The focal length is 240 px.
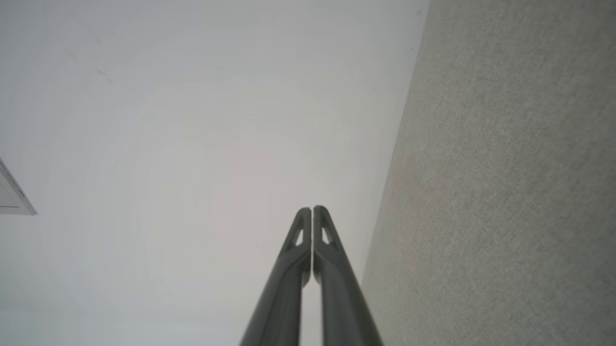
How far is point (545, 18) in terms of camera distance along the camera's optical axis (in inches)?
5.57

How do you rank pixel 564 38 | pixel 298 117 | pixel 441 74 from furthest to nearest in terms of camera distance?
pixel 298 117 → pixel 441 74 → pixel 564 38

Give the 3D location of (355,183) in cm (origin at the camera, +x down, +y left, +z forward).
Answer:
(3.3, -13.3, 64.8)

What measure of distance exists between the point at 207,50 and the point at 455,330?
0.59 metres

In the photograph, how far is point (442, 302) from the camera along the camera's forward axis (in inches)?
9.40

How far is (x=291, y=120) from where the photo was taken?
0.57m

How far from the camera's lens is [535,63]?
5.83 inches

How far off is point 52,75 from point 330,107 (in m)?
0.60

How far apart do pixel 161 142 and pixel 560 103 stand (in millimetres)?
645

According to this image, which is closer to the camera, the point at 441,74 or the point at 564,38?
the point at 564,38

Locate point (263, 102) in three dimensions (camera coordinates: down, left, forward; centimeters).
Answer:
(-15.8, 10.0, 54.8)

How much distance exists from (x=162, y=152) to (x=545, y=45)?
2.137 ft

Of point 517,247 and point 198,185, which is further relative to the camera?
point 198,185

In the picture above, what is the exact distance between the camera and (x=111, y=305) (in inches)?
30.19

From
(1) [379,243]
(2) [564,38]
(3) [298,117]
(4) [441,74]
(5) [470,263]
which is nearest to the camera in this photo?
(2) [564,38]

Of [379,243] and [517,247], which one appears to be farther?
[379,243]

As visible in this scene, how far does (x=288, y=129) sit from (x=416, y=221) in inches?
14.65

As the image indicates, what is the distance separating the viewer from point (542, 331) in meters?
0.14

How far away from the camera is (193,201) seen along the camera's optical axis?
2.067ft

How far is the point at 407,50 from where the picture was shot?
0.50 m

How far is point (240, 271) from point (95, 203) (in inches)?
17.03

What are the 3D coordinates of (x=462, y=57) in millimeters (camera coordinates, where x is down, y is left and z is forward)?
(-110, -150, 226)

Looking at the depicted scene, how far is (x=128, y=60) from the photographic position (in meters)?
0.47
